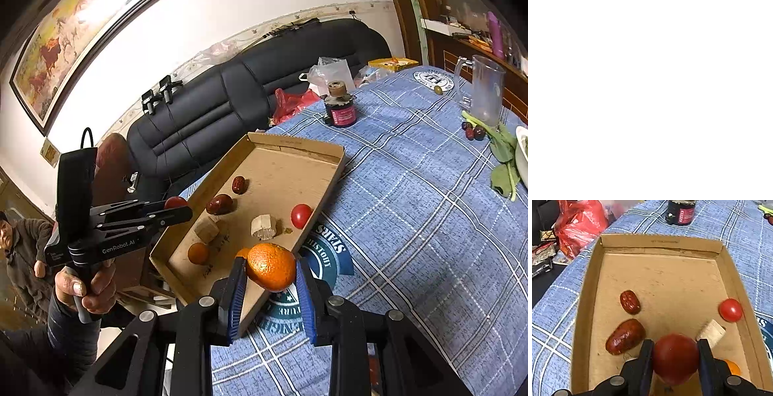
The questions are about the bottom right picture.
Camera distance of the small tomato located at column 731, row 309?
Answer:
about 22.7cm
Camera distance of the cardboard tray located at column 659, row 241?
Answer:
about 28.5cm
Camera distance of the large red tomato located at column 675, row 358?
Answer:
about 9.8cm
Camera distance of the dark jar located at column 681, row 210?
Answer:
about 34.2cm
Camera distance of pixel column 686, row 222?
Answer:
about 36.7cm
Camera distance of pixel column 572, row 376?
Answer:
about 15.5cm
